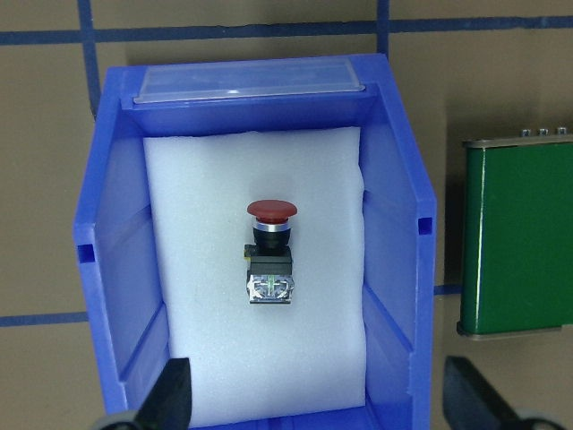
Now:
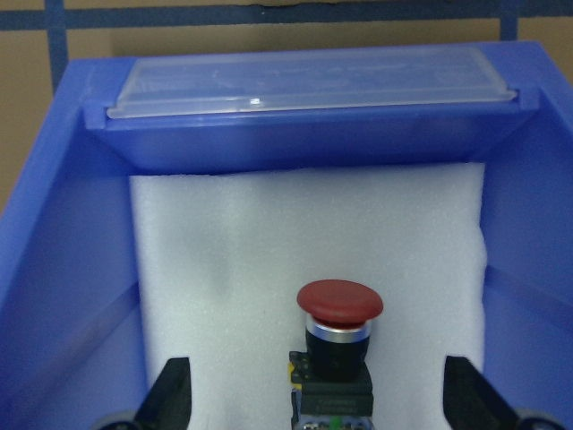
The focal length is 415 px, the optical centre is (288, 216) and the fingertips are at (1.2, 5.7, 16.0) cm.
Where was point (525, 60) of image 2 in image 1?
[373, 66]
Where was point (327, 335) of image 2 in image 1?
[264, 228]
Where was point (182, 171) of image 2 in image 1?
[175, 134]
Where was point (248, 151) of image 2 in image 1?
[216, 122]
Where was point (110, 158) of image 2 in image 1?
[133, 126]
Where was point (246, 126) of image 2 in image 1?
[214, 107]
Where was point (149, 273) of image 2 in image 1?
[157, 198]
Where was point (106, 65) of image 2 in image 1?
[131, 71]
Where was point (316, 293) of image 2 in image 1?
[258, 205]
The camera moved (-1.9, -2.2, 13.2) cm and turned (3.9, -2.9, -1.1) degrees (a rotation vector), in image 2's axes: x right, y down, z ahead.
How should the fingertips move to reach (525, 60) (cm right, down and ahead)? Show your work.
Match in image 1: (373, 66)
Lens distortion: small
With the camera's turn undone = (373, 66) rotated by (-3.9, 2.9, 1.1) degrees = (396, 97)
Shift in x = 396 − 525 = -129 px
Pixels from centre = 396 − 288 = 108 px
Depth = (focal length × move right − pixels from centre × move ahead) ÷ shift = (415 × (-1.9) − 108 × 13.2) ÷ (-129) = (-788.5 − 1425.6) ÷ (-129) = -2214.1 ÷ (-129) = 17.2 cm
Right of the camera = (x − centre x) × depth ÷ focal length = (525 − 288) × 17.2 ÷ 415 = 9.8 cm
Down from the camera = (y − centre y) × depth ÷ focal length = (60 − 216) × 17.2 ÷ 415 = -6.5 cm
From the fingertips = (right, down, depth) − fingertips = (9.8, -6.5, 17.2) − (1.2, 5.7, 16.0) = (8.6, -12.2, 1.2) cm
Would the fingertips close on that exact spot? no
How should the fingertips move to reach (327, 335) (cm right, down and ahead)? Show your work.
Match in image 1: (264, 228)
Lens distortion: small
With the camera's turn undone = (264, 228) rotated by (-3.9, 2.9, 1.1) degrees = (284, 256)
Shift in y = 256 − 335 = -79 px
Pixels from centre = 256 − 216 = 40 px
Depth = (focal length × move down − pixels from centre × move ahead) ÷ shift = (415 × (-2.2) − 40 × 13.2) ÷ (-79) = (-913 − 528) ÷ (-79) = -1441 ÷ (-79) = 18.2 cm
Right of the camera = (x − centre x) × depth ÷ focal length = (327 − 288) × 18.2 ÷ 415 = 1.7 cm
Down from the camera = (y − centre y) × depth ÷ focal length = (335 − 216) × 18.2 ÷ 415 = 5.2 cm
From the fingertips = (right, down, depth) − fingertips = (1.7, 5.2, 18.2) − (1.2, 5.7, 16.0) = (0.5, -0.5, 2.2) cm
Would the fingertips close on that exact spot? no
